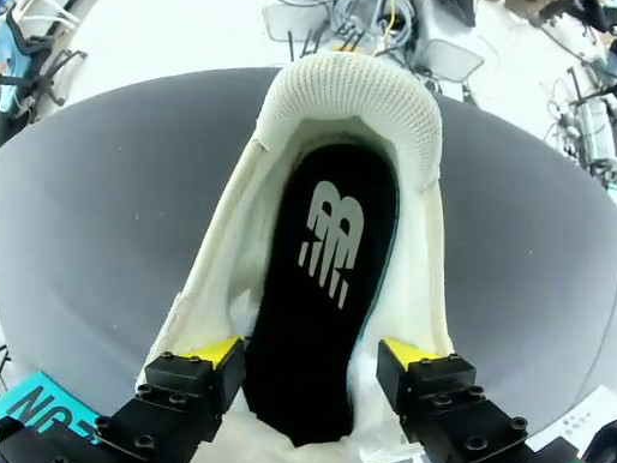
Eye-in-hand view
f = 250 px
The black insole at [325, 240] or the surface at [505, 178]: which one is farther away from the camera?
The surface at [505, 178].
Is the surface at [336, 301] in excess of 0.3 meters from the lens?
No.
